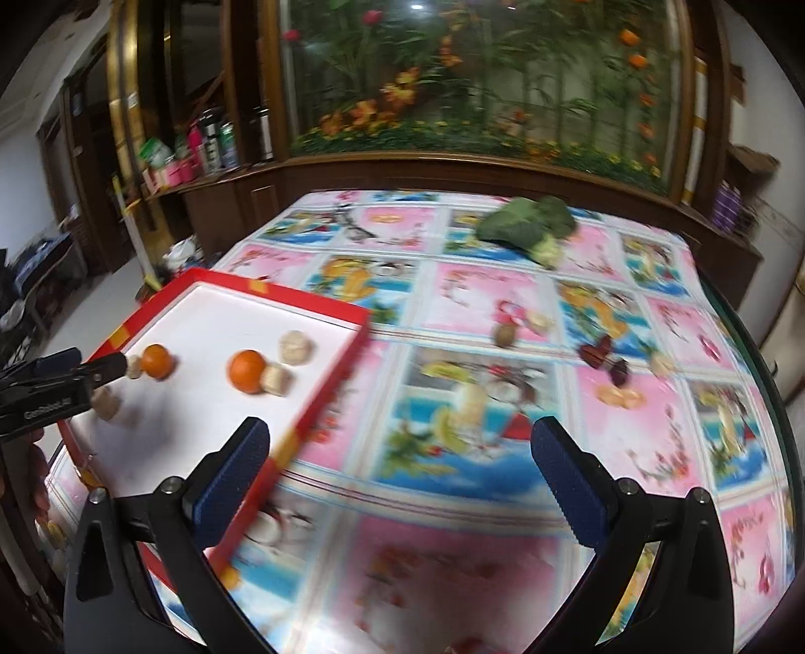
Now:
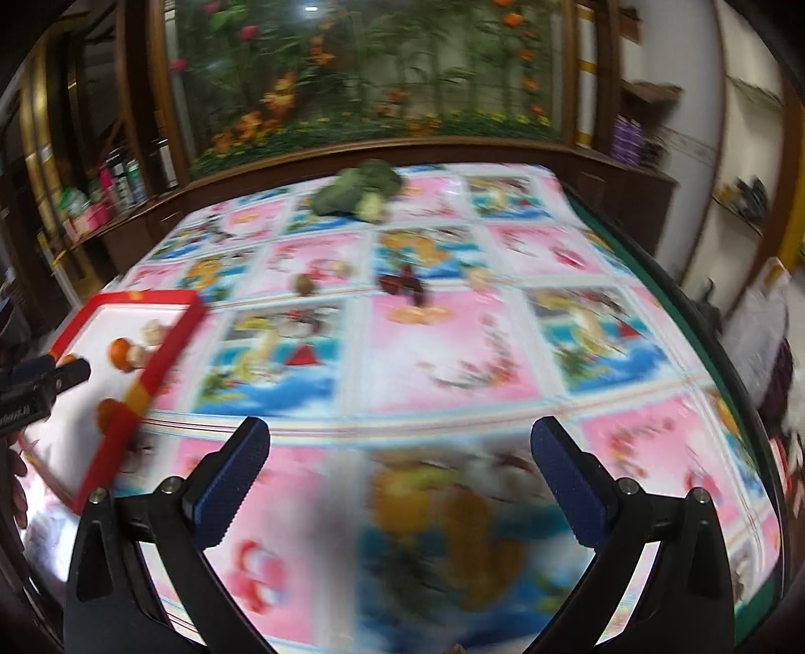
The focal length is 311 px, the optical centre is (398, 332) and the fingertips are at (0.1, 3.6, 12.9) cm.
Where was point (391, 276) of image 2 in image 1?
[590, 345]
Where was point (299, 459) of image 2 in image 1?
[533, 550]
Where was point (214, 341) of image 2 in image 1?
[388, 381]
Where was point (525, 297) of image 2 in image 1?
[689, 389]
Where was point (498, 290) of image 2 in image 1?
[671, 378]
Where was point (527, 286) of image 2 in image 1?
[689, 377]
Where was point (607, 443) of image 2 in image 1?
[731, 531]
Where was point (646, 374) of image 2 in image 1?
[755, 474]
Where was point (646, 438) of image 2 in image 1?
[749, 528]
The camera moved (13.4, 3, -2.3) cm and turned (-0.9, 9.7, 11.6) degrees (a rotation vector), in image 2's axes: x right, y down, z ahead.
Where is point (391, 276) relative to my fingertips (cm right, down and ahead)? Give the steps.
Same point in image 1: (590, 345)
Lens distortion: too large to triangulate
Depth by eye ≈ 28.6 cm
Right of the camera = (x - centre x) × depth / focal length = (391 - 398) × 28.6 / 311 = -0.6 cm
Down from the camera = (y - centre y) × depth / focal length = (276 - 332) × 28.6 / 311 = -5.1 cm
Offset = (right, down, depth) - fingertips = (-0.6, -5.1, 28.6) - (0.1, 3.6, 12.9) = (-0.7, -8.7, 15.7) cm
If I closed now, would that point be between the fingertips? no
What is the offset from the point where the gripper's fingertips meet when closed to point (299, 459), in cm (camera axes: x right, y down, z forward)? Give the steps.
Same point in image 1: (533, 550)
Lens distortion: too large to triangulate
Depth by eye ≈ 16.9 cm
Right of the camera ≈ -6.0 cm
Down from the camera ≈ 7.6 cm
Offset = (right, down, depth) - fingertips = (-6.0, 7.6, 16.9) - (0.1, 3.6, 12.9) = (-6.1, 4.0, 4.0) cm
If I closed now, would that point be between the fingertips? no
